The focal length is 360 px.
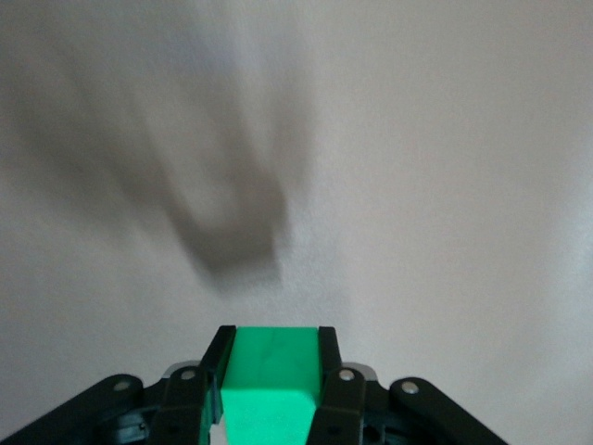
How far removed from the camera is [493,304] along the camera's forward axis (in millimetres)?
250

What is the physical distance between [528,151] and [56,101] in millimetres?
235

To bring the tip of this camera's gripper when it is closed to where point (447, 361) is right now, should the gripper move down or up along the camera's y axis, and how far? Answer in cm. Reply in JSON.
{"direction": "down", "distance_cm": 3.9}

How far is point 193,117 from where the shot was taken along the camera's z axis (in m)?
0.161

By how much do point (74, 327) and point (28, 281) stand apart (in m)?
0.036

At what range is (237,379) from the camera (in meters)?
0.125

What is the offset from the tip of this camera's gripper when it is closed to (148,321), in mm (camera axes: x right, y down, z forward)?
(-77, -7, 44)

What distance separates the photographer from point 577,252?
0.240 meters

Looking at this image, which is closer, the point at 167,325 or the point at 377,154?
the point at 377,154

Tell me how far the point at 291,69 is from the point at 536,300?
9.20 inches

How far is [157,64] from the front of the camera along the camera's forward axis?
0.149m

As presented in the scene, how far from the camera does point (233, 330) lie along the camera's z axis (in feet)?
0.518

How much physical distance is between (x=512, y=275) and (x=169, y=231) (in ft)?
0.724

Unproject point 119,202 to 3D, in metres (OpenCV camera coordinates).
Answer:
(-0.087, -0.012, 0.173)

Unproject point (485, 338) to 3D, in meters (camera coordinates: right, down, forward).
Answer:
(0.138, 0.083, 0.265)

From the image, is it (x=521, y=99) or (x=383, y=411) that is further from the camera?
(x=521, y=99)

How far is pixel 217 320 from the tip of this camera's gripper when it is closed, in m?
0.066

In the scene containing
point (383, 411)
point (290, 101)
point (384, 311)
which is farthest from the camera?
point (384, 311)

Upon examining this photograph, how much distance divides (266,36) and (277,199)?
76 millimetres

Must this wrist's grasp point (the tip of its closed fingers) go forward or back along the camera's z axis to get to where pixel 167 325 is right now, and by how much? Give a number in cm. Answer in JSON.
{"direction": "forward", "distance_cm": 4.8}

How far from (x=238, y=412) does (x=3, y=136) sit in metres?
0.149

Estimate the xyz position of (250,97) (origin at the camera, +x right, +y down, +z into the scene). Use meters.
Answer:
(-0.022, -0.058, 0.161)

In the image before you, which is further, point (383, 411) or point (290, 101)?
point (290, 101)

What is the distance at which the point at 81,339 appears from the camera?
0.675ft

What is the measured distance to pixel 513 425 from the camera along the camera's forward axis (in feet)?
1.061

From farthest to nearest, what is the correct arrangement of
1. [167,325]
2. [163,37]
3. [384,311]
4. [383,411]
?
[384,311] > [167,325] > [163,37] > [383,411]

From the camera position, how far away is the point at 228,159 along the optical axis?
6.80 inches
